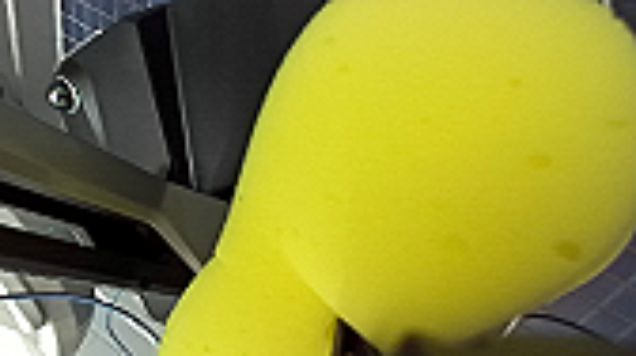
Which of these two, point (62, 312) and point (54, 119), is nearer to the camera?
point (62, 312)

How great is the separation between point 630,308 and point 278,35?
73.1cm

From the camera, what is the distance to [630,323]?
57.4 cm

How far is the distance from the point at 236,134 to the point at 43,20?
2.666 feet

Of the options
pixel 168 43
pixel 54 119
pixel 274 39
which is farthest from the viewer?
pixel 54 119

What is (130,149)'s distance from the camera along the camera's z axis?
1.466 ft

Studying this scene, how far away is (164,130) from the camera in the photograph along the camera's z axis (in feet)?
1.345

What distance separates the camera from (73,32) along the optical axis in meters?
0.845

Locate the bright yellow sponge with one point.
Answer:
[425,172]

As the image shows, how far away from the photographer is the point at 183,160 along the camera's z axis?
0.426 meters

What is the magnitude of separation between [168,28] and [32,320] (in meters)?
0.456

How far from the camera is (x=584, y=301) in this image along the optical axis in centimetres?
59.1

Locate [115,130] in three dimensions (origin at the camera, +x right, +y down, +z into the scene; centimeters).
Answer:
(-26.6, -6.9, 45.3)

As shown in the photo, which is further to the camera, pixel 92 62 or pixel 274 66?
pixel 92 62

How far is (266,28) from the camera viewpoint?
0.341 metres

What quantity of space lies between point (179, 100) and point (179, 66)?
0.142 ft

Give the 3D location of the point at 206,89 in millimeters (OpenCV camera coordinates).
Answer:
(-125, -112, 402)

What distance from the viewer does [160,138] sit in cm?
41.0
